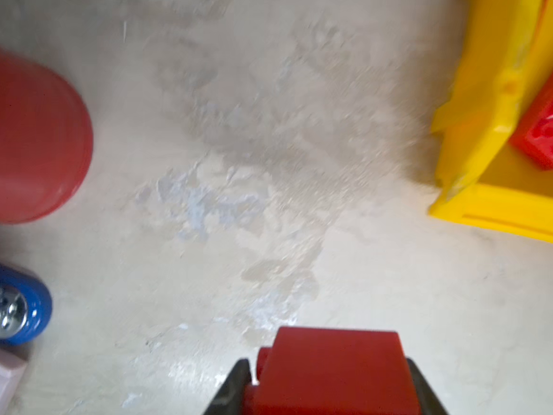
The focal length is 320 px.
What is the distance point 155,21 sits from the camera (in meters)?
0.206

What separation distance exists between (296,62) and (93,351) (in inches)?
8.18

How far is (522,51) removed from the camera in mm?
112

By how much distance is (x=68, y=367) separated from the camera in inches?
8.61

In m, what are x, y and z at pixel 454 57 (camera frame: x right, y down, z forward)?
(0.117, -0.092, 0.189)

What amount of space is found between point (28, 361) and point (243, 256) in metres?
0.139

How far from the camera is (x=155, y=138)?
0.684ft

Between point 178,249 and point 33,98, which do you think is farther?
point 178,249

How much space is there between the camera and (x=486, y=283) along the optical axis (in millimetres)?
193

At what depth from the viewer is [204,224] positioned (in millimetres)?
208

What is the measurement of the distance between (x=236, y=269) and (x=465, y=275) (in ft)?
0.486

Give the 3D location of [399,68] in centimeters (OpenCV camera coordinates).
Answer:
(8.0, -8.5, 19.3)

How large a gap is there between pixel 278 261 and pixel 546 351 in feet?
0.613

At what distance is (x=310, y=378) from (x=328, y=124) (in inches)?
6.03

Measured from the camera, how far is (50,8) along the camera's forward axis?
0.210 meters

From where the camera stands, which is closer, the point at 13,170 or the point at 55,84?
the point at 13,170

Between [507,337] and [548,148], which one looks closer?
[548,148]

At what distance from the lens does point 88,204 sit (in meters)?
0.214

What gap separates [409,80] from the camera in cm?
19.3

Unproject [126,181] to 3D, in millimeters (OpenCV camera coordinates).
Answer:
(-89, -15, 211)

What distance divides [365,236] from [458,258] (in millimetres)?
63
